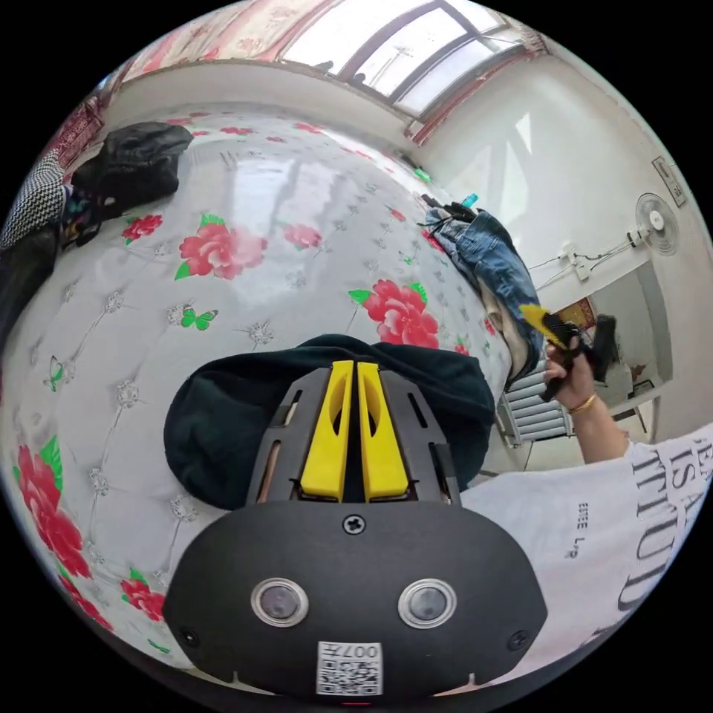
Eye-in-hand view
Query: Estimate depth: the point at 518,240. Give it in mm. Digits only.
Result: 1181
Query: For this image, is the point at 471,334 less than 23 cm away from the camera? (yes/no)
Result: No
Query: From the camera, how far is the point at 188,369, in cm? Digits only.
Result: 18.0
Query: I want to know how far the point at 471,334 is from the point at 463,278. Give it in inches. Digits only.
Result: 10.7
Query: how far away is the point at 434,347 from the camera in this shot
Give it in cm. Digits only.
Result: 40.4
